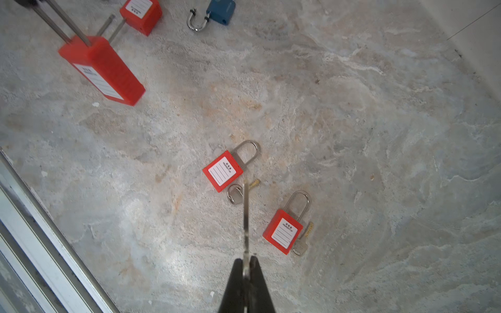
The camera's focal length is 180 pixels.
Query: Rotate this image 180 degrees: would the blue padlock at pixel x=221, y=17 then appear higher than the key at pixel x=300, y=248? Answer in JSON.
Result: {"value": "no"}
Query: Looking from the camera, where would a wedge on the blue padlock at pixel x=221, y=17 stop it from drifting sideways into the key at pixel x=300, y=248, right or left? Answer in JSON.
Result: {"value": "right"}
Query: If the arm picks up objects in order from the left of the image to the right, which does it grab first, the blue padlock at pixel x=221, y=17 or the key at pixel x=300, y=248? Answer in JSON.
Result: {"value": "the blue padlock"}
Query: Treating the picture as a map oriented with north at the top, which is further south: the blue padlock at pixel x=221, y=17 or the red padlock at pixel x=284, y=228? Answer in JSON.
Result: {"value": "the red padlock"}
